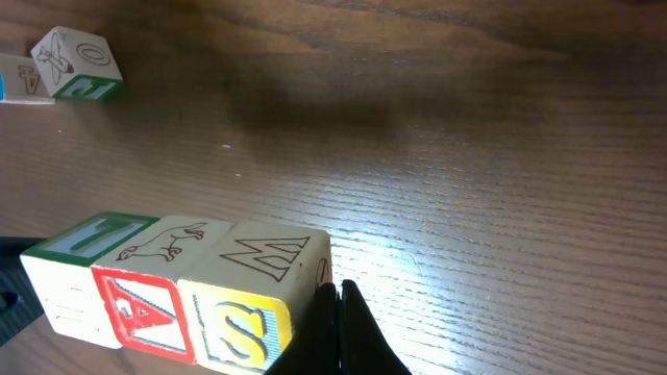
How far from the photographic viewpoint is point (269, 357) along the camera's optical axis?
84mm

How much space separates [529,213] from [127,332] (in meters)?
0.16

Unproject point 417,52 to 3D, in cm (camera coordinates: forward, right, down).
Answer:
(15.2, 3.9, -6.0)

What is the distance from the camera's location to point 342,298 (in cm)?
8.1

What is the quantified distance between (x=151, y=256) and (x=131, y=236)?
1.6 cm

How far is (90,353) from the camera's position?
0.27 m

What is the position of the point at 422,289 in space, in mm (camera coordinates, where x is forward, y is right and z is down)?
(168, 46, 51)

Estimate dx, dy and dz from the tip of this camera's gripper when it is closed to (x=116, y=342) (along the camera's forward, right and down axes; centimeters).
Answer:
(0.2, -6.2, 1.0)

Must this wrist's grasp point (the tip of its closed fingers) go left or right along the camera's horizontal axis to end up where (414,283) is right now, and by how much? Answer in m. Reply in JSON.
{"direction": "right", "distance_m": 0.042}

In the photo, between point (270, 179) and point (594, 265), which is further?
point (270, 179)

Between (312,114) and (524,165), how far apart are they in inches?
4.00

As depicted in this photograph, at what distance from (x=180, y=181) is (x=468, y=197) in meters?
0.17

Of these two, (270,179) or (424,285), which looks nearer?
(424,285)

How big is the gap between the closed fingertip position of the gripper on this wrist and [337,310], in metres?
0.02

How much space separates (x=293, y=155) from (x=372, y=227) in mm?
56

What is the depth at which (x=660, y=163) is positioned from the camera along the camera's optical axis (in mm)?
129

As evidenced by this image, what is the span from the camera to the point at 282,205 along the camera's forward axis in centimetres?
18.8

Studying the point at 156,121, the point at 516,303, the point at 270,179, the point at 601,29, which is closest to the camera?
the point at 601,29

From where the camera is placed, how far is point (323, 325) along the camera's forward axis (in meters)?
0.07

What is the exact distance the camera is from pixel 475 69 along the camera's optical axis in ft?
0.48

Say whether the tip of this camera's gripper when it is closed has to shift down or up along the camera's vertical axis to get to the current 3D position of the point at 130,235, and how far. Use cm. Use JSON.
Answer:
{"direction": "up", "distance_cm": 2.0}

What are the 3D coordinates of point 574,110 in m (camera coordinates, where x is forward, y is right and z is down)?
(0.135, 0.099, -0.030)

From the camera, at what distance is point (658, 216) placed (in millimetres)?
131

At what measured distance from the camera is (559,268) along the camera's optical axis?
0.479 feet

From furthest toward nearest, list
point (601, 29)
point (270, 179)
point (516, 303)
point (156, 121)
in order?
point (156, 121)
point (270, 179)
point (516, 303)
point (601, 29)

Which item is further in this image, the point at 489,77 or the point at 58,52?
the point at 58,52

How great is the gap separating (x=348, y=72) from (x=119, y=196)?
0.589 ft
